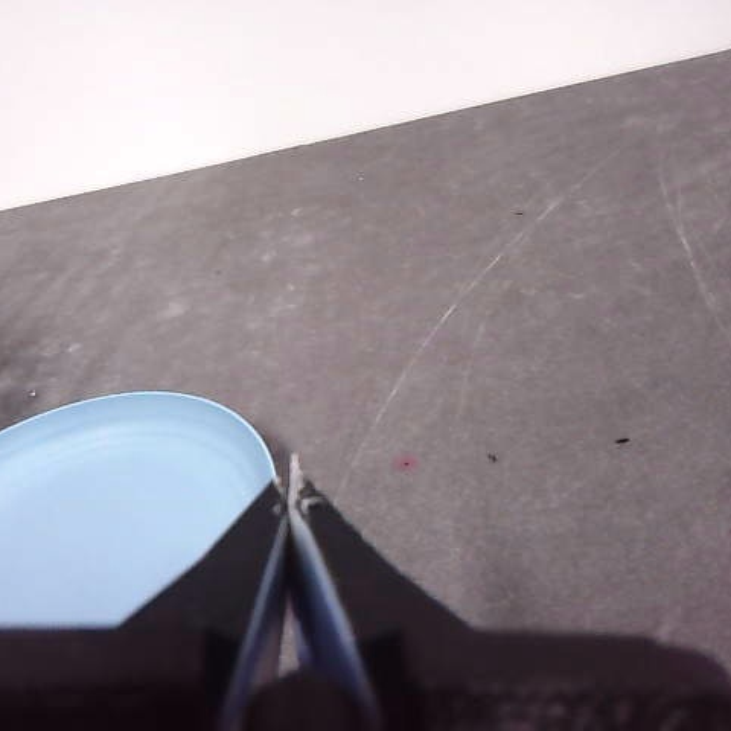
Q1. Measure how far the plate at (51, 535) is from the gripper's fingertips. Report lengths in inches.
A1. Straight-line range from the fingertips to the plate at (51, 535): 9in.

